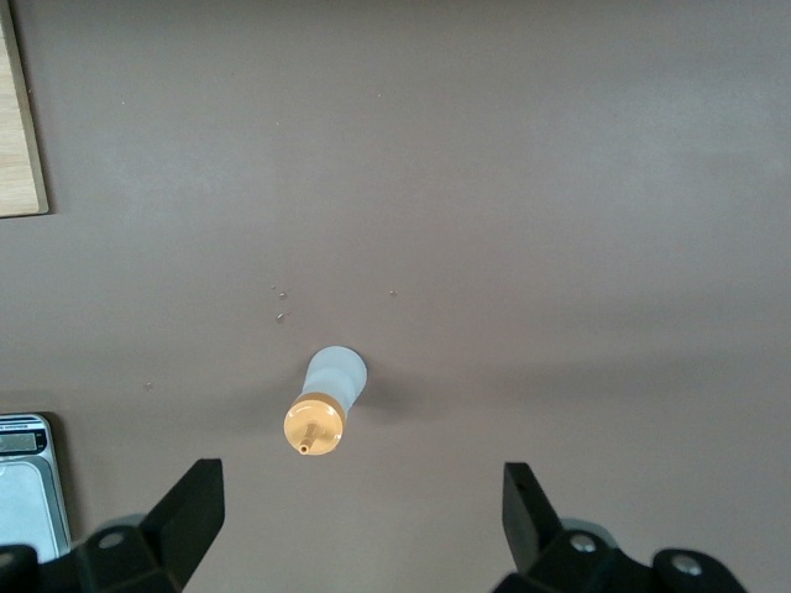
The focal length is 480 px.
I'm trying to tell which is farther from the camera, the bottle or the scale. Ranking the bottle and the scale by depth, the farther comes out as the scale.
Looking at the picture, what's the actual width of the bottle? To grasp the bottle, the gripper must open about 1.8 inches.
